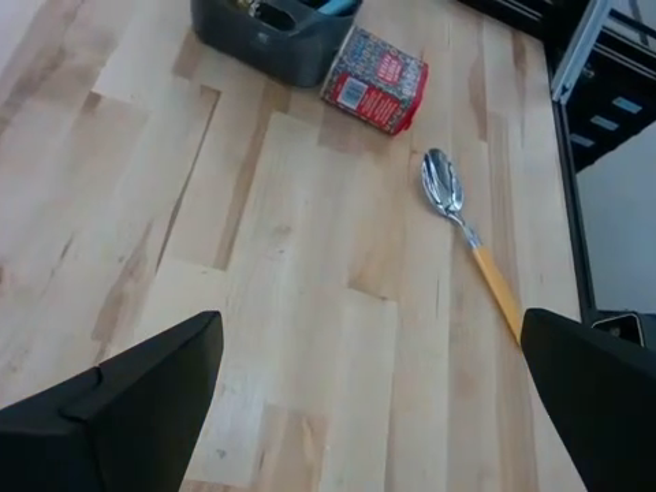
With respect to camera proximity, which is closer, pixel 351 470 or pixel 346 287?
pixel 351 470

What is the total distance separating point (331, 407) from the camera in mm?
292

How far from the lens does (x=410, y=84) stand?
0.38m

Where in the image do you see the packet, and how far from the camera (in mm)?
(373,79), 373 mm

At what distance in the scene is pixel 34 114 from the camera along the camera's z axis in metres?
0.31

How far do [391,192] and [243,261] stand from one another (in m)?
0.15

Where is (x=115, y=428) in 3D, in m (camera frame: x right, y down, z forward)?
(-0.031, 0.027, 0.065)

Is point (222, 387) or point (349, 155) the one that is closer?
point (222, 387)

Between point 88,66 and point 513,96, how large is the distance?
1.432 feet

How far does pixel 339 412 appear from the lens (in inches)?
11.53

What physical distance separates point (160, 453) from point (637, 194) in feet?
7.99

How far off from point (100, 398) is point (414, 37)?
516mm

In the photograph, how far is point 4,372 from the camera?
241 mm

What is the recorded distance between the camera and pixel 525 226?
0.43 metres

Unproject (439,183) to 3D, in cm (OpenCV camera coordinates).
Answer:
(10.0, -5.6, 39.5)

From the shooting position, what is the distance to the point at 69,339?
0.847 ft

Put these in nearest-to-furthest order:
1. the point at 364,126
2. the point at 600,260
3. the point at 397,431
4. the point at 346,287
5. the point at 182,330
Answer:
the point at 182,330 → the point at 397,431 → the point at 346,287 → the point at 364,126 → the point at 600,260

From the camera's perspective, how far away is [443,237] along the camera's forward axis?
0.39m
